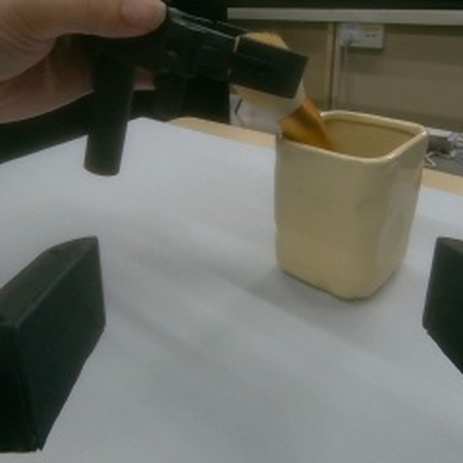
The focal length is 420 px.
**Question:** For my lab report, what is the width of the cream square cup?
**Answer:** 9.9 cm

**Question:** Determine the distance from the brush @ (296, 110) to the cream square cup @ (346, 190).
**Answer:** 6.0 cm

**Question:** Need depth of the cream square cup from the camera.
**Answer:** 25.0 cm

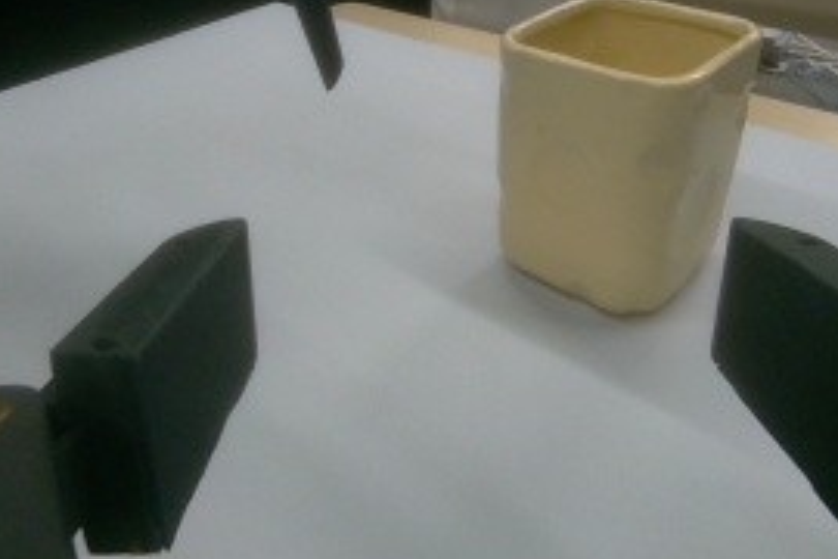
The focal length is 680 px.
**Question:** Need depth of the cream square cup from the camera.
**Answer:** 27.1 cm

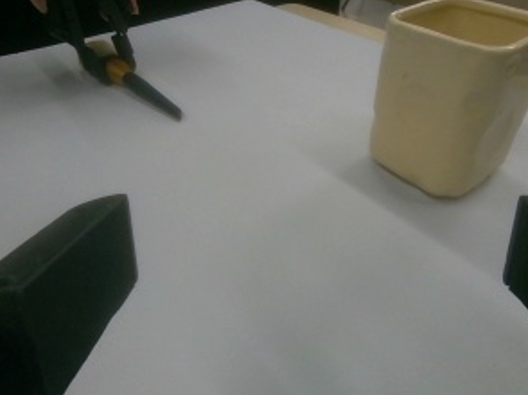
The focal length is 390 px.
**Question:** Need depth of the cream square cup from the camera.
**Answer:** 20.4 cm

